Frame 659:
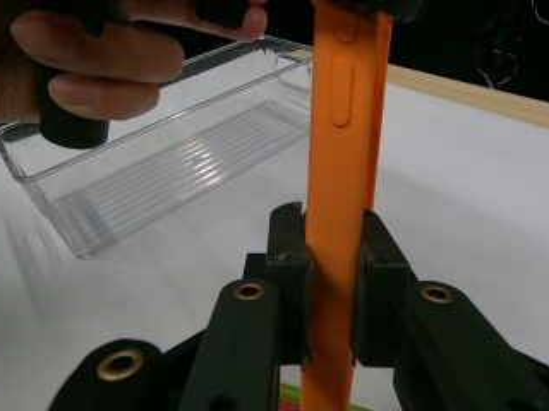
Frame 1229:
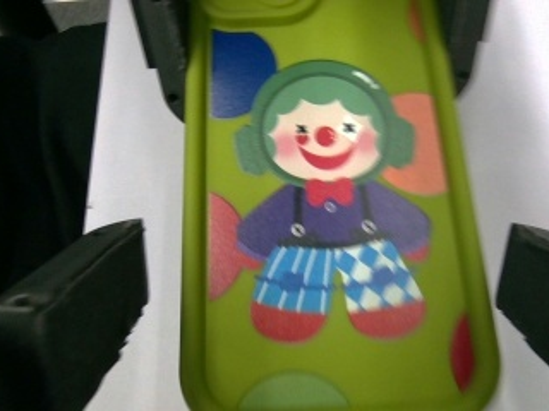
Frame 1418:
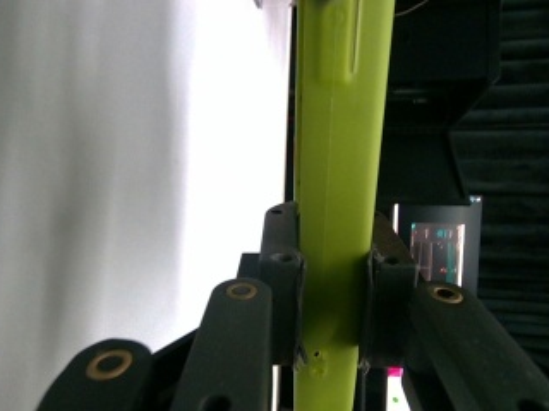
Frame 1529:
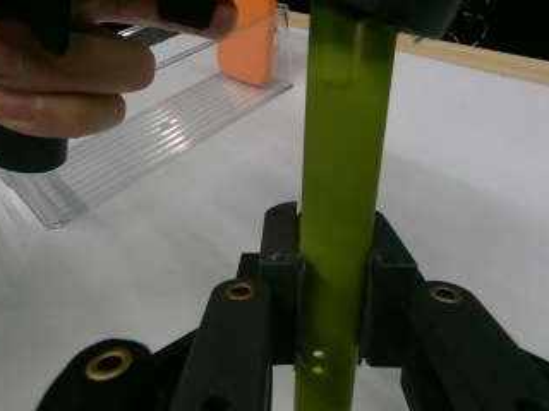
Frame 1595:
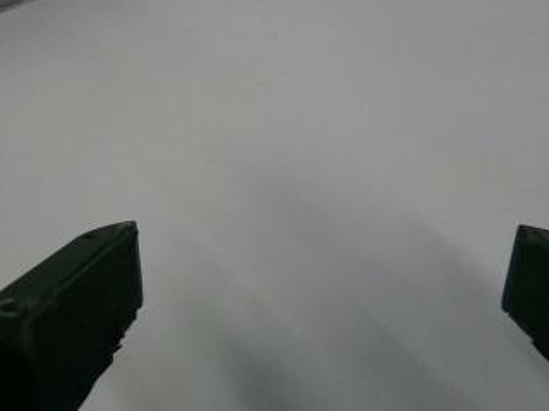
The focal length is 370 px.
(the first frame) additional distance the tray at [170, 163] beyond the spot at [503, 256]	13cm
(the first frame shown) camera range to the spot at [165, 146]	38cm
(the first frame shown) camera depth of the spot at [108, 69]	15cm
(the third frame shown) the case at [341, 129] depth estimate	7cm
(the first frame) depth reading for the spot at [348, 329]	8cm
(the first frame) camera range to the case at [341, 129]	7cm
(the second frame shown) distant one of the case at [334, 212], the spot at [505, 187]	The spot at [505, 187]
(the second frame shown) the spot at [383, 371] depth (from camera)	8cm
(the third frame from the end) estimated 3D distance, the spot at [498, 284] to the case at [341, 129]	193cm
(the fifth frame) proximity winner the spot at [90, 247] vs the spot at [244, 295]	The spot at [90, 247]
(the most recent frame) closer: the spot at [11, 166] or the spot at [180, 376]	The spot at [180, 376]
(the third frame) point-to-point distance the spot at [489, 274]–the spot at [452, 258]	45cm
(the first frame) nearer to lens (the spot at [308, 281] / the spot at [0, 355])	The spot at [308, 281]
